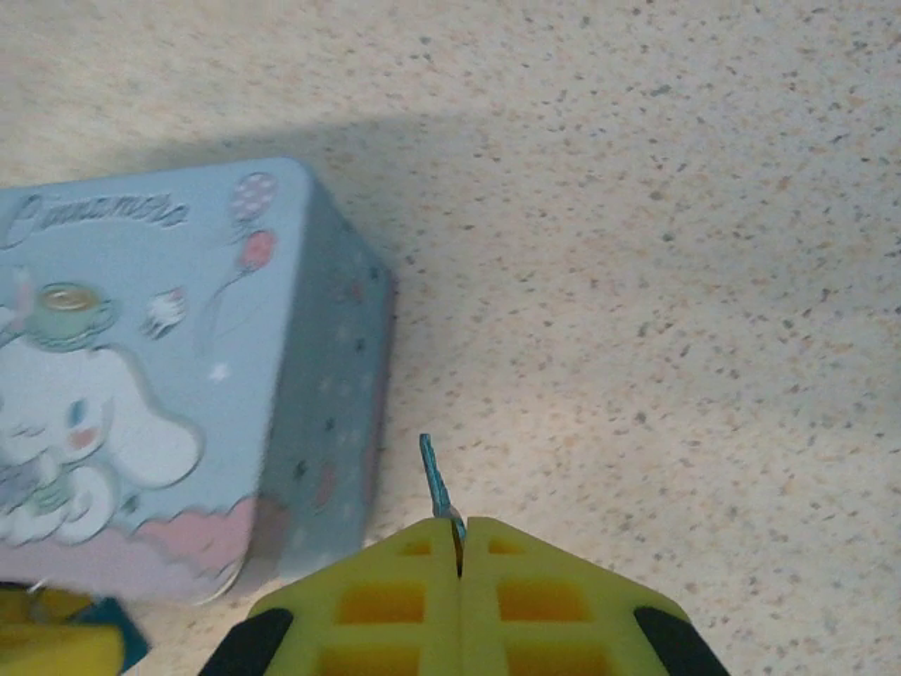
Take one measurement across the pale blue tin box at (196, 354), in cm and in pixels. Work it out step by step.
Real size: about 12.7 cm
Endpoints: (196, 169), (196, 602)
Size in pixels = 602 - 169 = 433 px
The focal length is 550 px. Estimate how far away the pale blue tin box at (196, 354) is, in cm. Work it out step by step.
Distance = focal length * real size / size in pixels = 550 * 12.7 / 433 = 16.1 cm
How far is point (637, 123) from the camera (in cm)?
21.6
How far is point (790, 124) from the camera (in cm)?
20.0
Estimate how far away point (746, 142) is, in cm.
20.3
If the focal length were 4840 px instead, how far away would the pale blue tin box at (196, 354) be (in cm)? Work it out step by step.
Distance = focal length * real size / size in pixels = 4840 * 12.7 / 433 = 142.0 cm
